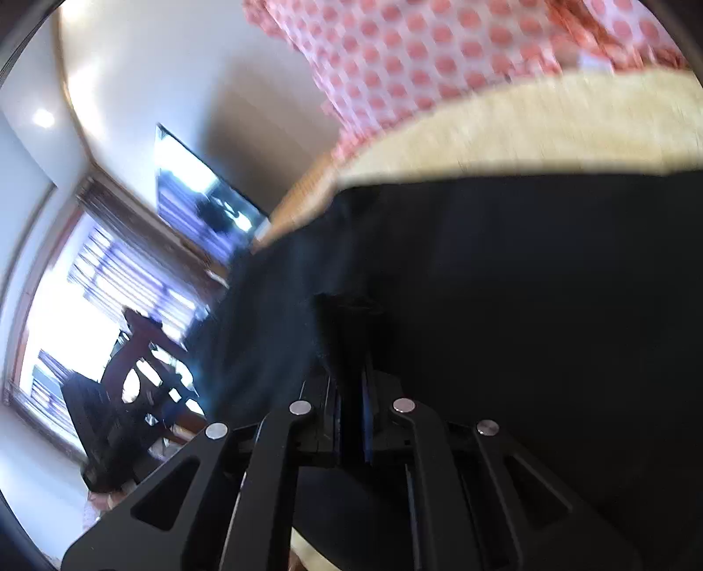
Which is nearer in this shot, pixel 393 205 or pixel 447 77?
pixel 393 205

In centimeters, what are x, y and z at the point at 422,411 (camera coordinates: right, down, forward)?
(2.1, 3.7, 7.2)

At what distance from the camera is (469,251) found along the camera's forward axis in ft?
0.432

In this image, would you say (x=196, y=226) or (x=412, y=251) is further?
(x=196, y=226)

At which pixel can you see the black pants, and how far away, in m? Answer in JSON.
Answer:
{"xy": [505, 308], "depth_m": 0.103}

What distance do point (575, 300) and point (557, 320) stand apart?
12 millimetres

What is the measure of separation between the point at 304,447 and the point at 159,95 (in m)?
1.267

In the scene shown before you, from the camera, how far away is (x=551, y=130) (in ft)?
0.432

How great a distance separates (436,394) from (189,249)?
357.1cm

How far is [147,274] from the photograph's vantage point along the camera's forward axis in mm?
2887

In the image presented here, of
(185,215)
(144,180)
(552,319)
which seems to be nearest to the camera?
(552,319)

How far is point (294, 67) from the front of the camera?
0.470 m

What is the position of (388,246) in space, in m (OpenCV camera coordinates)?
(0.025, -0.026, 0.180)

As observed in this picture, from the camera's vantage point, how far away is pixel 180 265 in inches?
114.35

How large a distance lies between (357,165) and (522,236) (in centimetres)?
30.3

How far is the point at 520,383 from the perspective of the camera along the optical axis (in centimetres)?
8.2

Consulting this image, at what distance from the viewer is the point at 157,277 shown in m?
2.944

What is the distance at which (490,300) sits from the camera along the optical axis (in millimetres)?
111
